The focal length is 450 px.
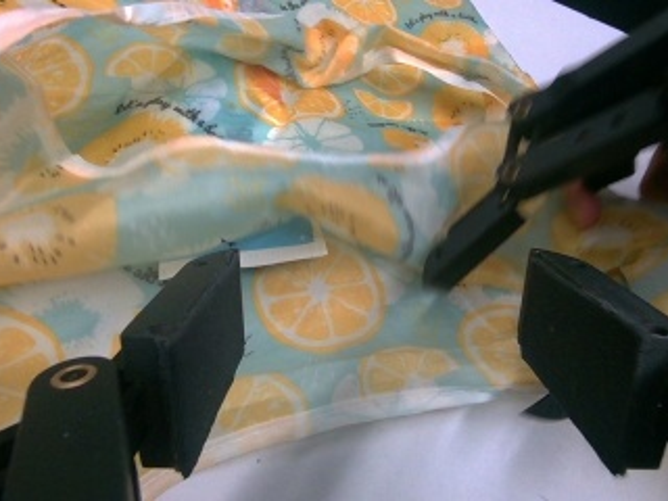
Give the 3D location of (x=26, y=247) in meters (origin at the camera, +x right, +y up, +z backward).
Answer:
(-0.096, 0.001, -0.142)

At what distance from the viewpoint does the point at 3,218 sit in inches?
5.68

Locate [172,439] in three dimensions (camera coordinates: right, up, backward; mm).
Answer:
(-25, -29, -70)

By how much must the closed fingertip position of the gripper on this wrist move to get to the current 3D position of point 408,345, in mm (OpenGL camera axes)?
(15, -27, -50)

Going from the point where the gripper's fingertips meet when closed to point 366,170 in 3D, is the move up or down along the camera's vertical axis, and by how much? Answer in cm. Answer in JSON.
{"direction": "up", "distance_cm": 3.6}

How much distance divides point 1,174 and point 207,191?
67 millimetres

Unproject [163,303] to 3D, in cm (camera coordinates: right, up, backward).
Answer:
(-2.9, -0.9, -7.7)

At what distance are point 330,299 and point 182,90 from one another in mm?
111

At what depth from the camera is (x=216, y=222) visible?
0.508 feet

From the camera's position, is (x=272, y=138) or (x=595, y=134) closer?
(x=595, y=134)

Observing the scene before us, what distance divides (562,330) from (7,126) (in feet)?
0.560

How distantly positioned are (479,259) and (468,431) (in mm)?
58

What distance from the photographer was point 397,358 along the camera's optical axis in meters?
0.160

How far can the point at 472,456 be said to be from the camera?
0.146m

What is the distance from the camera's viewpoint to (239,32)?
203 mm

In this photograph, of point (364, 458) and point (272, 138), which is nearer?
point (364, 458)

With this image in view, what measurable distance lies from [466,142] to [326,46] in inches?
3.79

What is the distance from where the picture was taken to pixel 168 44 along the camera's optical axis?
18.8 cm

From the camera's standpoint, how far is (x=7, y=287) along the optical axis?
0.147m

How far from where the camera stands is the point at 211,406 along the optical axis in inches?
3.28

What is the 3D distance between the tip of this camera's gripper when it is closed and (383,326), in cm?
5.7

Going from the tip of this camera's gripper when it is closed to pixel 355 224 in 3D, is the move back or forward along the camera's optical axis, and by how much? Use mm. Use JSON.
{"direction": "forward", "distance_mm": 47}

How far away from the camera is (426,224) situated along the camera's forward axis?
0.542ft

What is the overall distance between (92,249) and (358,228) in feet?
0.288
